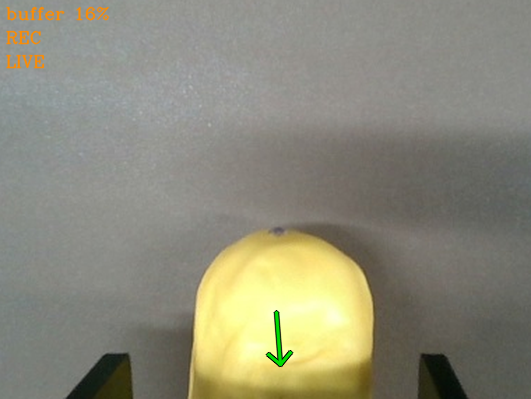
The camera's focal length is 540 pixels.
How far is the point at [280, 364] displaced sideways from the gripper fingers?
0.3 cm right
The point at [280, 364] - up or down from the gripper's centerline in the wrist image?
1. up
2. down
1
